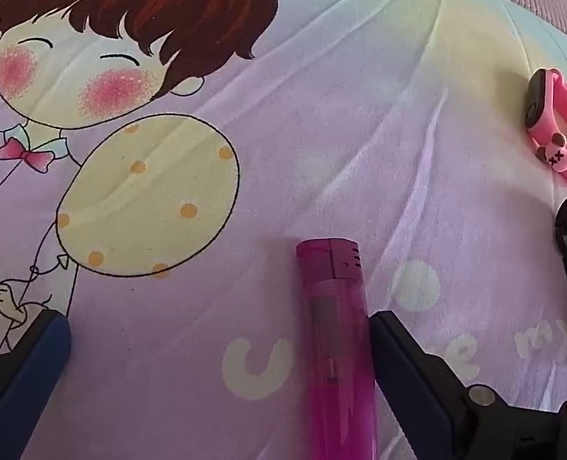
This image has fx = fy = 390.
As far as I can tell, point (0, 35) is 14.0 cm from the camera.
Between point (350, 135) and point (89, 189), the one more in the foreground is point (89, 189).
The depth of point (531, 225) is 14.7 cm.
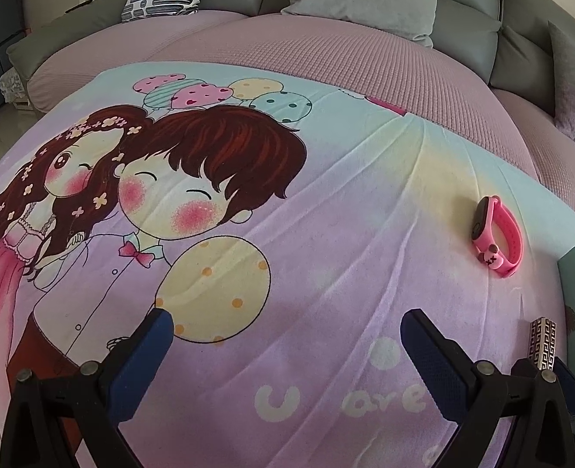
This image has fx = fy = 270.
As far as I can tell, point (216, 250) is 15.1 cm from the camera.
Between point (405, 116) and point (498, 114), the one more in the foreground is point (405, 116).
The depth of point (318, 75) is 31.3 cm.
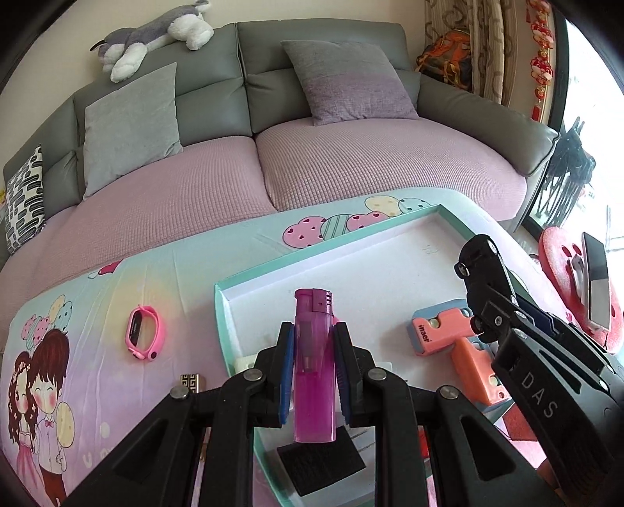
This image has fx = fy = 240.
As far as I can tell, point (394, 75) is 63.2 cm from the camera.
Between point (165, 240) and point (218, 378), the one more in the foreground is point (218, 378).
The depth of point (412, 161) is 44.9 cm.
